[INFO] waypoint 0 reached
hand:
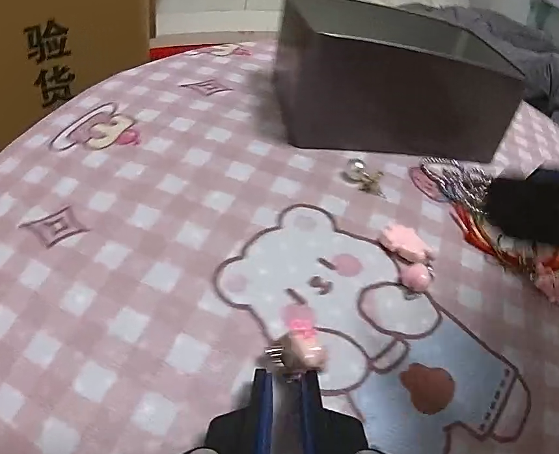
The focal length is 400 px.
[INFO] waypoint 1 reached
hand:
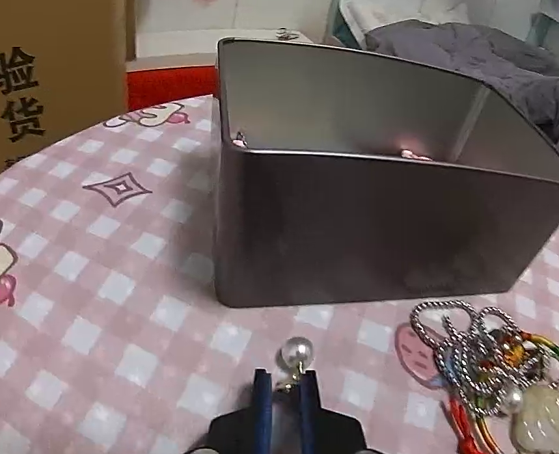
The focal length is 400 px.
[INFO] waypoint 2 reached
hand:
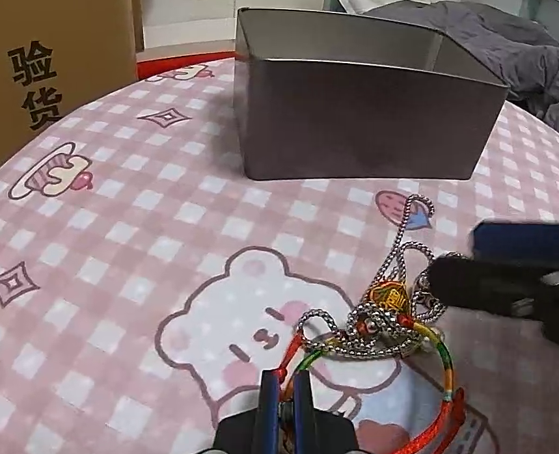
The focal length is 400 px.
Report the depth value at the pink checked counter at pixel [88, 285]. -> about 153 millimeters
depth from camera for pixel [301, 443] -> about 78 millimeters
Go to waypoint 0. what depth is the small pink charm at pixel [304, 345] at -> about 128 millimeters
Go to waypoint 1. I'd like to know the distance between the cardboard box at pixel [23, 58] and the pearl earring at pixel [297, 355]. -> about 824 millimeters
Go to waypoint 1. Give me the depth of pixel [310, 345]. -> about 137 millimeters
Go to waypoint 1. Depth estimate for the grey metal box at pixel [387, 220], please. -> about 121 millimeters
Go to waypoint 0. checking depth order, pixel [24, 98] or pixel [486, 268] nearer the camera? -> pixel [486, 268]
